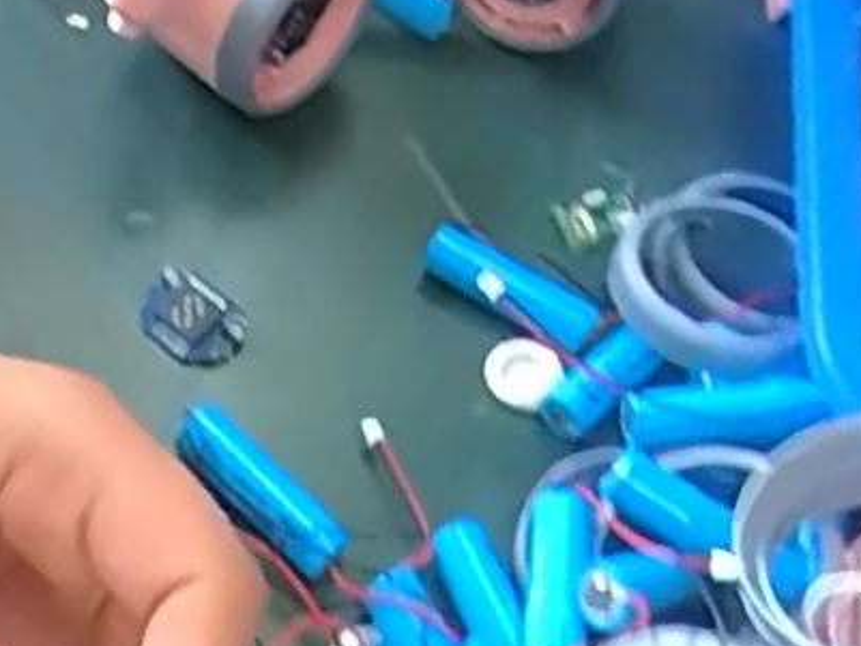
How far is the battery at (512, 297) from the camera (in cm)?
34.0
